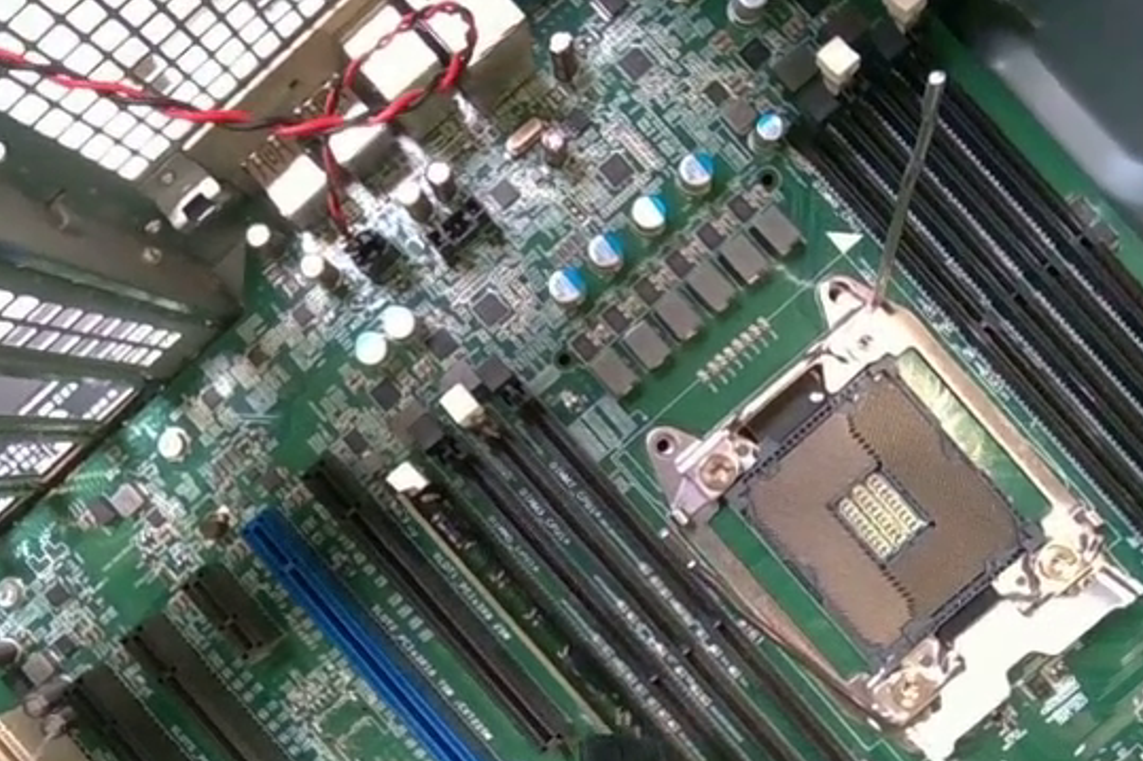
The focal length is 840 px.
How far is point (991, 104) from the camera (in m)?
0.20
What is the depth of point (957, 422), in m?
0.20
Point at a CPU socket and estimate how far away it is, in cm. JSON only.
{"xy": [889, 511], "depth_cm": 20.6}
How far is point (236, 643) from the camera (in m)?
0.20
